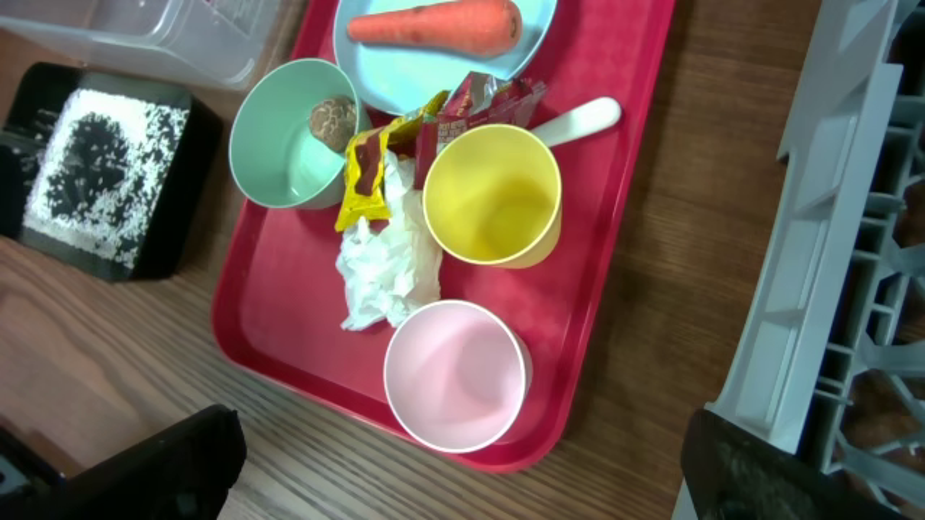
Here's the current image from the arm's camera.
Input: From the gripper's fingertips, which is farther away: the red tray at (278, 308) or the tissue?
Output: The red tray.
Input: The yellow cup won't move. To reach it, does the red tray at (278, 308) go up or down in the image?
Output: Up.
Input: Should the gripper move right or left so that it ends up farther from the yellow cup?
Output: Left.
